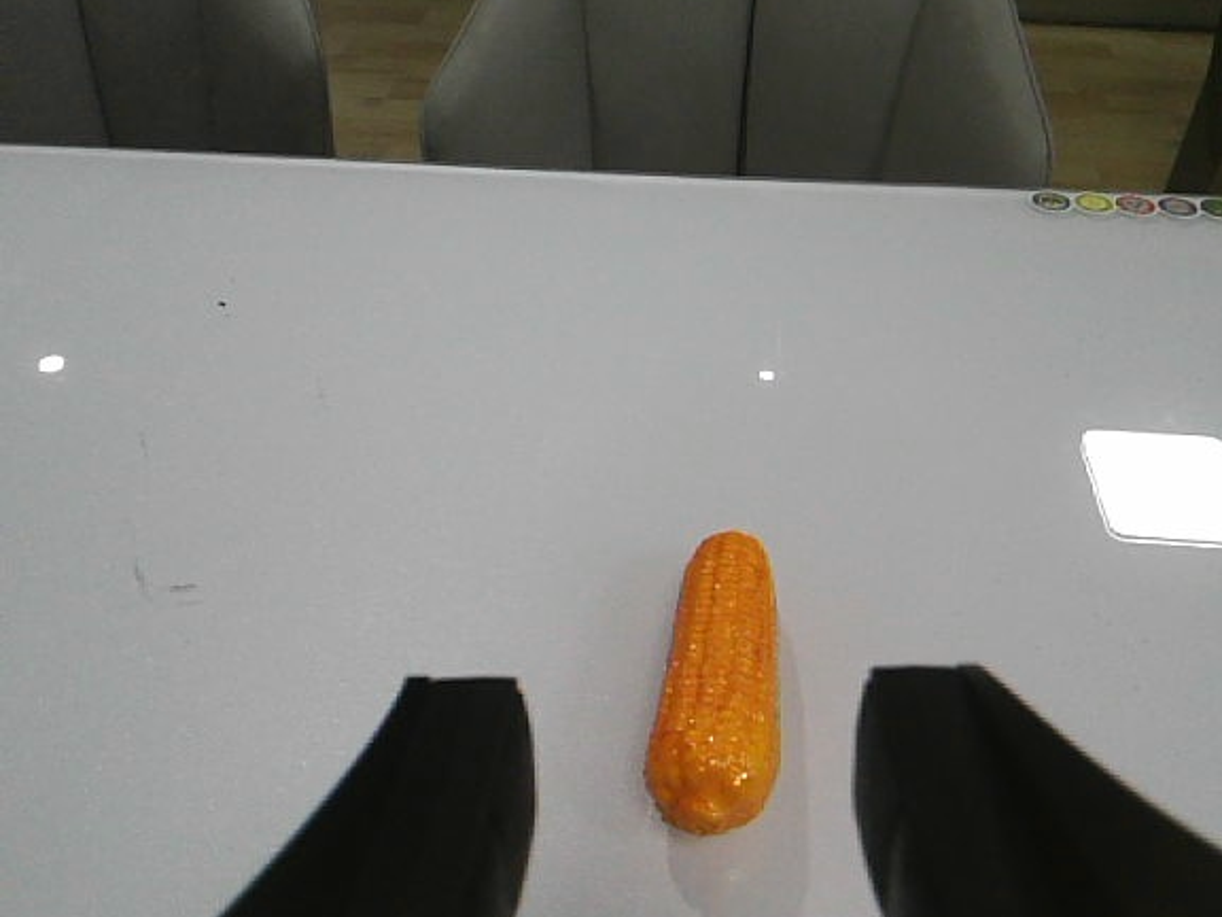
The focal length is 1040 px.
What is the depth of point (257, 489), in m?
0.496
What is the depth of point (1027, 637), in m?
0.441
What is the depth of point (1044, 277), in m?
0.652
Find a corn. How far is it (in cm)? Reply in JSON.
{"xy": [713, 750], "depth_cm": 34.6}
